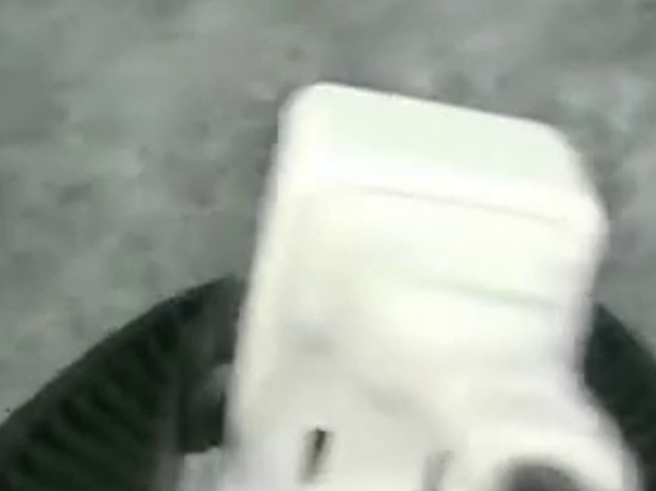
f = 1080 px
How far off is the white outlet socket at pixel (429, 216) from whoever took this picture? Measure in millimetres. A rough figure will do.
=> 92 millimeters
Tell me the distance between the camera and pixel (367, 396). Measure in millimetres. A rough figure will do.
=> 98 millimeters
Looking at this photo, what's the depth of pixel (391, 245)? Measure in millimetres. A rough figure will do.
=> 93 millimeters
the depth at pixel (290, 257)? Measure in millimetres. A rough figure will do.
=> 96 millimeters
